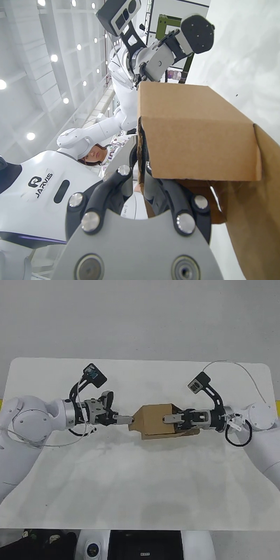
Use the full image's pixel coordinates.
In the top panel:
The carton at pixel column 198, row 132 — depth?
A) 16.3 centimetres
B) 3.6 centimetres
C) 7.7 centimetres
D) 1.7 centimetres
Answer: C)
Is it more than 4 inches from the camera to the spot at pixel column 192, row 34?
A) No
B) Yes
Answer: B)
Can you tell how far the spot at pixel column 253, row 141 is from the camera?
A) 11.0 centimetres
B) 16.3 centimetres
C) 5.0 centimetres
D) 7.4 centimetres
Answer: D)
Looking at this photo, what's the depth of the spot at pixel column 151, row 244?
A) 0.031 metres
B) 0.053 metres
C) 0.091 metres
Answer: B)
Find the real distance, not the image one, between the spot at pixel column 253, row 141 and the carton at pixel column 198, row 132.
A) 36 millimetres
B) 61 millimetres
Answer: A)
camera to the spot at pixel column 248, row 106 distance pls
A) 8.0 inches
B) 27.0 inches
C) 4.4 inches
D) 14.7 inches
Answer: A)
